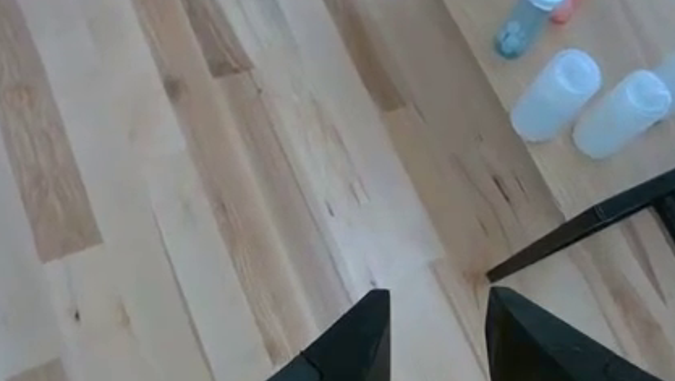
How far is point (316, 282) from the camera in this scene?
44.9 centimetres

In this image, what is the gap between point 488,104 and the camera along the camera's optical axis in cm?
53.4

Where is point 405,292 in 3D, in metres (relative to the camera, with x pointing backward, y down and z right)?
(-0.453, 0.089, 0.060)

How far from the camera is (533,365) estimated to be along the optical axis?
0.243 feet

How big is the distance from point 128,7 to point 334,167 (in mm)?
251

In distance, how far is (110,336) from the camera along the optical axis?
41.8 cm

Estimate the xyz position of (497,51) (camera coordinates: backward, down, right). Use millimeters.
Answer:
(-373, -99, 115)

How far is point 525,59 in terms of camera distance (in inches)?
14.73

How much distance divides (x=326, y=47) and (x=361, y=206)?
17.1cm

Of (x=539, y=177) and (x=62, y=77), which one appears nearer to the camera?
(x=539, y=177)

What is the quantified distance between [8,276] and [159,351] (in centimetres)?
12.9

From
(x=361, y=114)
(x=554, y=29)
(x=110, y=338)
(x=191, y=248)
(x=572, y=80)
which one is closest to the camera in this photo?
(x=572, y=80)

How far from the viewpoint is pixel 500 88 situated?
0.362 metres

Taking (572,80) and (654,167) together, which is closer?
(572,80)

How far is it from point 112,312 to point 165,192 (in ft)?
0.350

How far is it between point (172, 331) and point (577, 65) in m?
0.350

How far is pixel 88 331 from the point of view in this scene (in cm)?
41.8

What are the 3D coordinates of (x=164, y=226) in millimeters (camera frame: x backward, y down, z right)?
(-454, 31, -143)

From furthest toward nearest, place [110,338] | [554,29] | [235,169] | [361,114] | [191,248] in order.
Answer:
[361,114] → [235,169] → [191,248] → [110,338] → [554,29]

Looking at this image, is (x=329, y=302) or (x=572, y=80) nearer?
(x=572, y=80)

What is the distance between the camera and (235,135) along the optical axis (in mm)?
492

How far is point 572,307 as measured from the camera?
46.3 centimetres
